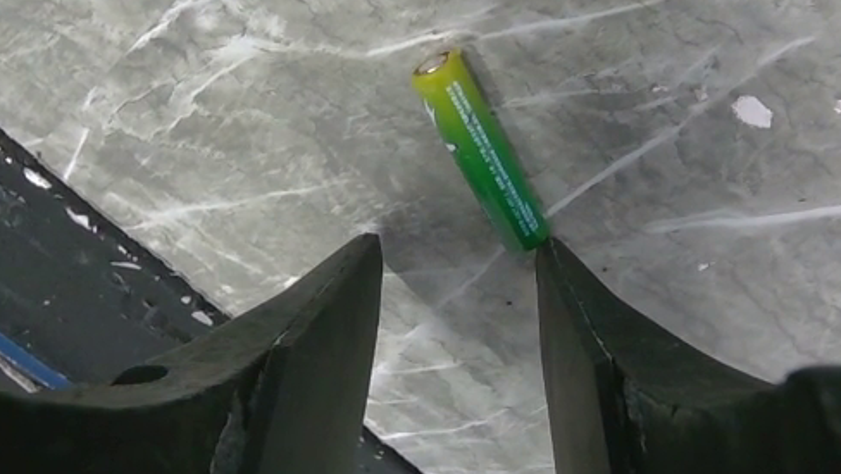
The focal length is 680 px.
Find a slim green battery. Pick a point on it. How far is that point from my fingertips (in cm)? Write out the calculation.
Where the fingertips would meet: pixel (455, 251), depth ≈ 14.9 cm
Slim green battery: pixel (450, 92), depth ≈ 12.7 cm
Ahead = object depth − fingertip depth = 12.7 − 14.9 = -2.2 cm
Right of the fingertips ≈ 0.0 cm
Down from the fingertips ≈ -3.2 cm
Straight-line distance = √(ahead² + right² + down²) = √((-2.2)² + 0.0² + (-3.2)²) = 3.9 cm
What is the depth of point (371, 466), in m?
0.202
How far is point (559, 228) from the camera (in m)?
0.147
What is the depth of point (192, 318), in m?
0.176
